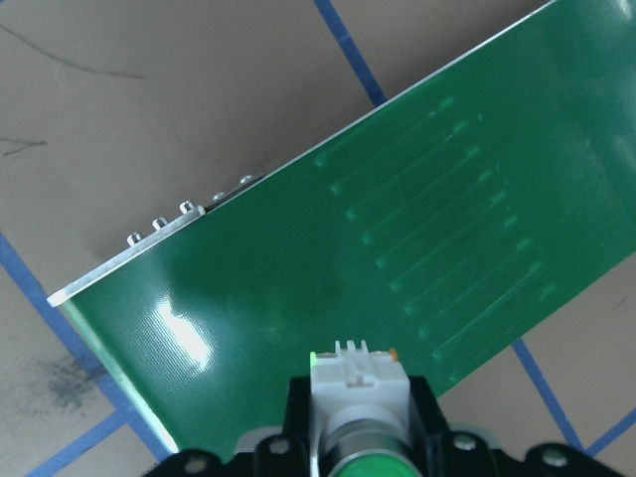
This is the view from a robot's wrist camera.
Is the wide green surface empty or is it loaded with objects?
The green surface is empty, with no objects resting on it.
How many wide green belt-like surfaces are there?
Just one.
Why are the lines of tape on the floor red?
The lines of tape on the floor are blue, not red.
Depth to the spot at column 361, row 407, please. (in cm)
14.0 centimeters
